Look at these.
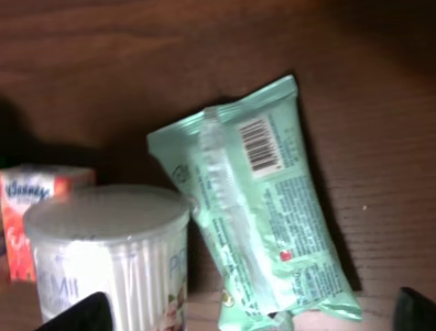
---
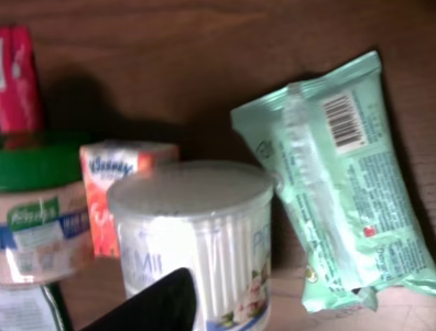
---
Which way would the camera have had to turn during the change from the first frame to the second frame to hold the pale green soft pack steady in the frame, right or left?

Right.

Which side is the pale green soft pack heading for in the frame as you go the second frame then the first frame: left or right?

Left.

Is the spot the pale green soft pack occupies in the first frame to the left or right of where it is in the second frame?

Left.

